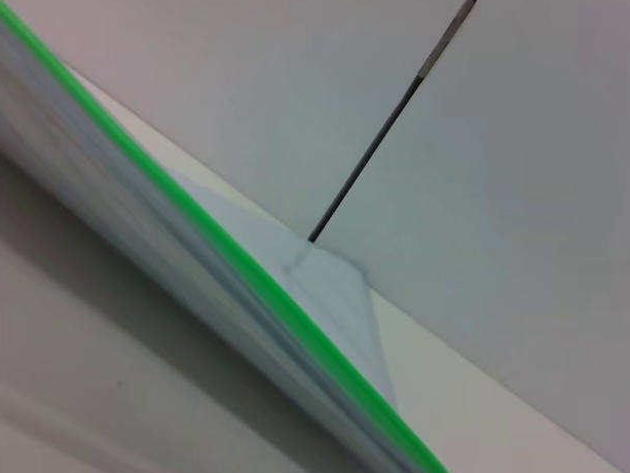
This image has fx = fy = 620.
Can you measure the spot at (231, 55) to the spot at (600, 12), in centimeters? 20 cm
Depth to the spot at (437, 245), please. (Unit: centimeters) 37 cm
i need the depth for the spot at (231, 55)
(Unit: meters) 0.37 m
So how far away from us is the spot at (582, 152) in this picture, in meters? 0.33 m
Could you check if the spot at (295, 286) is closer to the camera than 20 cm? no
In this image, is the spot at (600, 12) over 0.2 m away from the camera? yes
